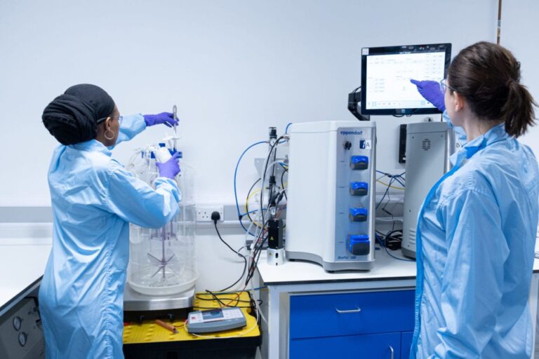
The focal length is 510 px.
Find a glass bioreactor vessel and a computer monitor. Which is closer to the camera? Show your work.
Glass bioreactor vessel: at (166, 241), depth ≈ 241.9 cm
Computer monitor: at (398, 76), depth ≈ 213.0 cm
Compare the depths: 213.0 < 241.9
Answer: computer monitor
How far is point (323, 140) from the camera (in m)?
2.035
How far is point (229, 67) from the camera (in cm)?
246.9
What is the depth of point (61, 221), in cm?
178.4
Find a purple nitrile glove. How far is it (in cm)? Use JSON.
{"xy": [160, 119], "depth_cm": 221.7}
